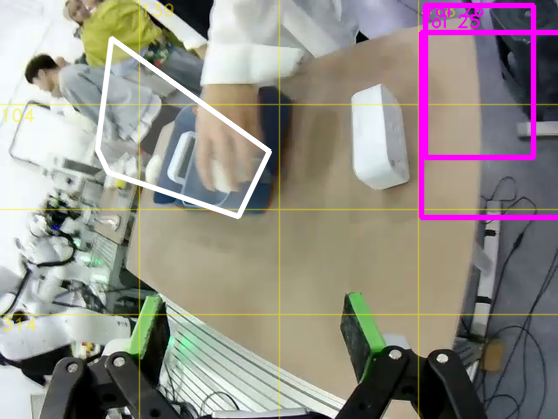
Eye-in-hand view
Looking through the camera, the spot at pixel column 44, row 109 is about 3.875 metres away.
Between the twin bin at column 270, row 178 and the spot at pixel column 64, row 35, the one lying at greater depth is the spot at pixel column 64, row 35.
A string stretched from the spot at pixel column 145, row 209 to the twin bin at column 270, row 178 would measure 0.733 metres.
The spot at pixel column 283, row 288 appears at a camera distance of 0.517 metres.
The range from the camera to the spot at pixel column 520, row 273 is 0.861 metres.
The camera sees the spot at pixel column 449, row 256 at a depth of 0.336 metres.
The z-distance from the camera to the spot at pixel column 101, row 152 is 3.644 metres.
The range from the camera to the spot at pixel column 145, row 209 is 1.132 metres.
